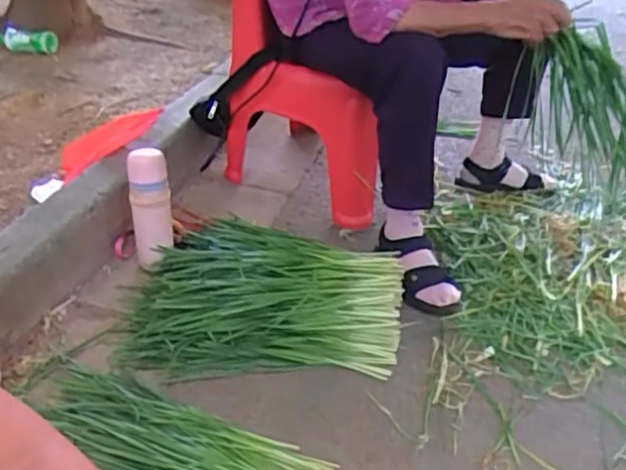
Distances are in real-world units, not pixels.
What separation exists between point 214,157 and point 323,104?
0.366 metres

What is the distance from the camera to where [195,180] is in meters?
1.588

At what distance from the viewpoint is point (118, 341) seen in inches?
43.73

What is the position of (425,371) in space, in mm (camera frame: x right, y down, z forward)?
(184, 223, 1066)

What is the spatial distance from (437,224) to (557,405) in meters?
0.491

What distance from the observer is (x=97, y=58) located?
2317 millimetres

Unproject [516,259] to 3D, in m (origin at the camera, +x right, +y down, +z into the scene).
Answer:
(0.393, 0.047, 1.249)

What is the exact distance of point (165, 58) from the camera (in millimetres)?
2336

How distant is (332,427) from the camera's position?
94.6 cm

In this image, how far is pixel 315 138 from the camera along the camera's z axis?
1.714 meters

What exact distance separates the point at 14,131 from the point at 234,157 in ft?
2.085

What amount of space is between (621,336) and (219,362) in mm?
685

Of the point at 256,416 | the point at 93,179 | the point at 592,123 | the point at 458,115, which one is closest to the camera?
the point at 256,416

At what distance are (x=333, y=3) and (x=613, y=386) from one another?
2.760 feet

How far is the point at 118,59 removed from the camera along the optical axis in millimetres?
2296

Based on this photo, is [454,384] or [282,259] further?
[282,259]

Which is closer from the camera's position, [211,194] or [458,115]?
[211,194]

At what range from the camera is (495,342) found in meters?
1.094

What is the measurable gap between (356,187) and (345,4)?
39.1 cm

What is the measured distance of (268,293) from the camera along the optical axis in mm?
1092

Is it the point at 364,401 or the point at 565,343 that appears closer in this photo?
the point at 364,401

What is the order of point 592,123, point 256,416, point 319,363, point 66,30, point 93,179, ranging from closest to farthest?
point 256,416 < point 319,363 < point 592,123 < point 93,179 < point 66,30

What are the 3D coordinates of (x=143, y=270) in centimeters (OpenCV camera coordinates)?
(-32.5, 6.7, 126.1)
